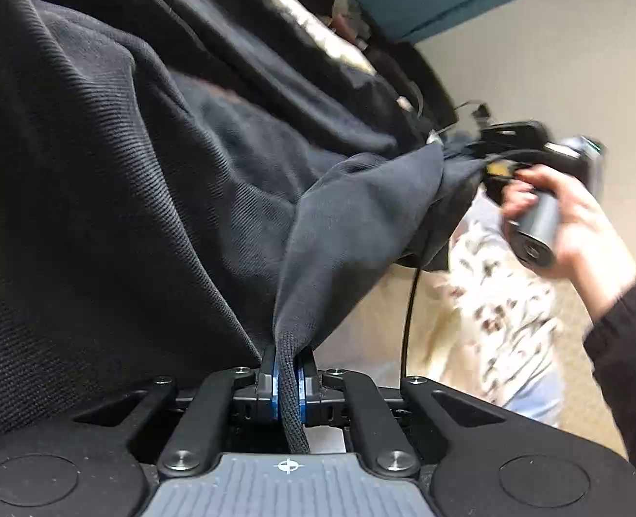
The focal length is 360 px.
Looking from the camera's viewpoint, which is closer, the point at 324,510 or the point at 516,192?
the point at 324,510

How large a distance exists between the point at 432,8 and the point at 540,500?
2062mm

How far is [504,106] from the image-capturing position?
1427 millimetres

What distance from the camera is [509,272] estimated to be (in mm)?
731

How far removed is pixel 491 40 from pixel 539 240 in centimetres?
180.4

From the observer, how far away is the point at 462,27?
158.1 centimetres

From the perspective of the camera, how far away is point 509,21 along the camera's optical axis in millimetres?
1416

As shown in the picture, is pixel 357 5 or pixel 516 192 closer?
pixel 516 192

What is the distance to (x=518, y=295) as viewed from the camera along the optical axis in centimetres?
66.0

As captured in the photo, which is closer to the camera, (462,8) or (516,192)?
(516,192)

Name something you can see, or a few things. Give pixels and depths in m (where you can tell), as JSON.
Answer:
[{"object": "dark sleeve", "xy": [633, 346]}, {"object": "black garment", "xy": [98, 175]}, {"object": "pale patterned cloth", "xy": [502, 302], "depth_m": 0.597}]

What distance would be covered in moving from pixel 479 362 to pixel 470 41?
1736 millimetres

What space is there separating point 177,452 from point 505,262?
0.86m

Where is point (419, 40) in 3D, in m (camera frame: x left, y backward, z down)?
(-0.591, -1.719, -1.210)

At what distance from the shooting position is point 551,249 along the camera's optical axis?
25.3cm

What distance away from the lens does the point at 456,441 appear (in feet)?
0.21

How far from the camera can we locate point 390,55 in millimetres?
1654

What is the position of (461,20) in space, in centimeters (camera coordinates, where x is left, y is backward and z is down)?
(-81.6, -157.5, -129.7)
